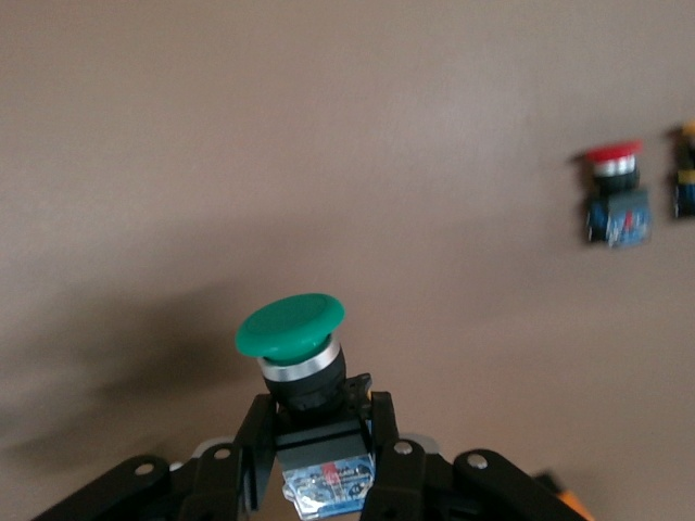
**Check whether the green-capped button at (288, 330) measures more than 2 centimetres from side to side.**
Yes.

**Give me the range from the camera to the green-capped button at (288, 330). Answer in cm.**
13.7 centimetres.

